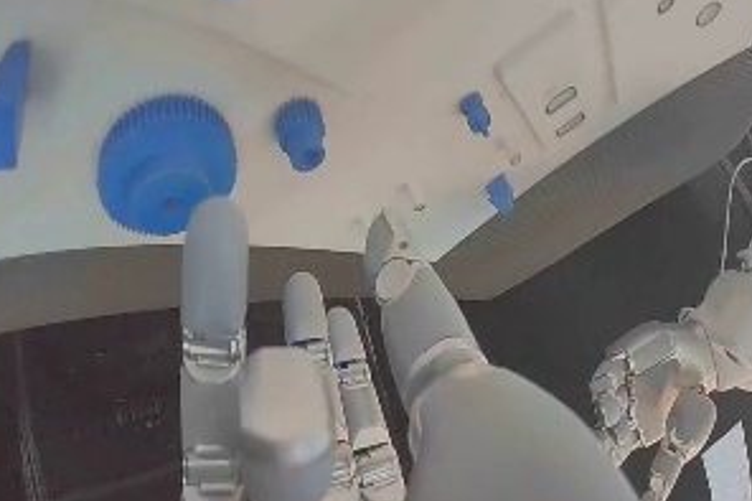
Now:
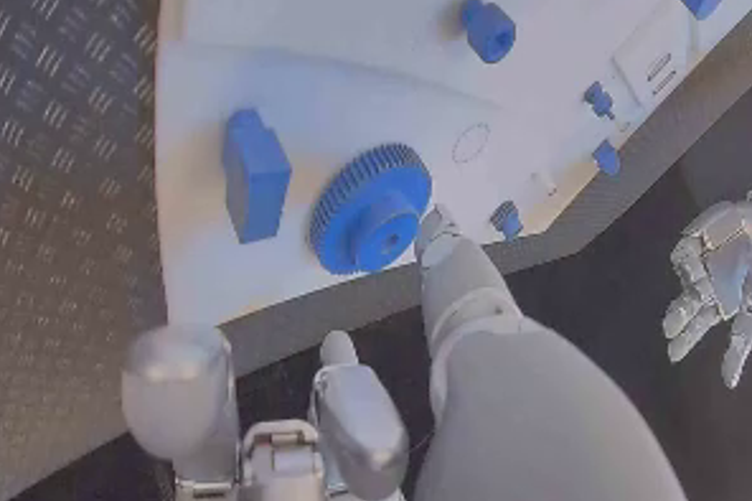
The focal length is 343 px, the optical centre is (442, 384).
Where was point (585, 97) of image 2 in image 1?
[459, 108]
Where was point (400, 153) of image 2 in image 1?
[192, 107]
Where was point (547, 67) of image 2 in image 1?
[395, 49]
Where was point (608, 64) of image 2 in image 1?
[491, 77]
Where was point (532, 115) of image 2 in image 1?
[383, 108]
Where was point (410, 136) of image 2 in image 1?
[206, 90]
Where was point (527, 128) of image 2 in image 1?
[379, 123]
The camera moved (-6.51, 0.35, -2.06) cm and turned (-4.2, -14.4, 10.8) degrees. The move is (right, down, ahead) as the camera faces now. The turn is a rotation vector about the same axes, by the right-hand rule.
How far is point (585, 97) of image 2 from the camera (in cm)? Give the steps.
Match in image 1: (459, 108)
Lens distortion: too large to triangulate
Estimated depth: about 18.2 cm
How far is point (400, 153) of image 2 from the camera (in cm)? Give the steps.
Match in image 1: (192, 107)
Lens distortion: too large to triangulate
Estimated depth: about 12.8 cm
